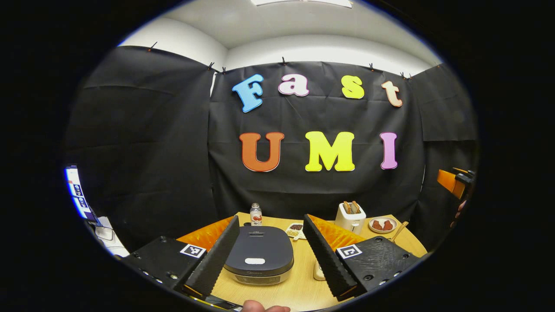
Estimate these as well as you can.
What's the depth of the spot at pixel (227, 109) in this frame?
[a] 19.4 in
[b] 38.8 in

[b]

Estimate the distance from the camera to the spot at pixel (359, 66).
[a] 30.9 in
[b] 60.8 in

[a]

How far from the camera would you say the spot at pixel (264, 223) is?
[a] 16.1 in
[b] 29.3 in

[b]

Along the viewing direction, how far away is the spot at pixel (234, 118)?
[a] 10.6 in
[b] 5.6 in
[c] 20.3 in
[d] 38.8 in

[d]

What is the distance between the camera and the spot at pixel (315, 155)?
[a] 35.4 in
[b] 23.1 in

[a]

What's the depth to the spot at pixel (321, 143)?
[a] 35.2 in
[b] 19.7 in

[a]

